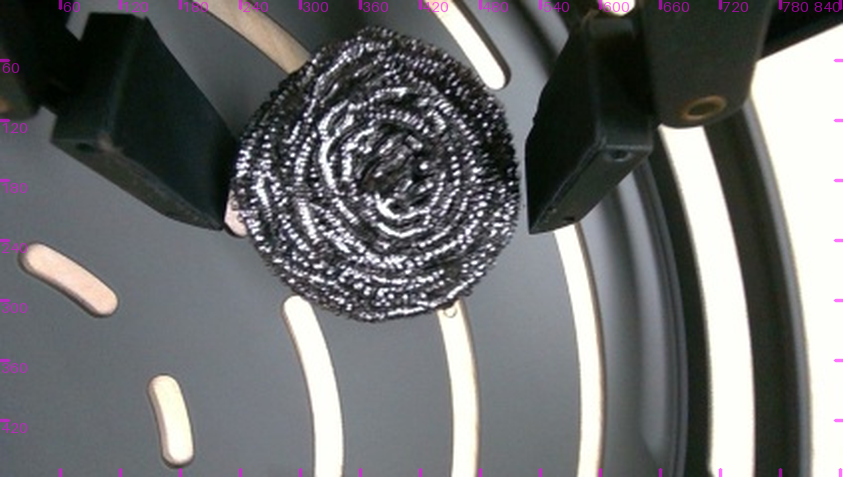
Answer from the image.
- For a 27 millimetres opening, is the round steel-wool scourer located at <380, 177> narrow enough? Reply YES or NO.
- NO
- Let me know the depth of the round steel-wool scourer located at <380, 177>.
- Around 70 millimetres.
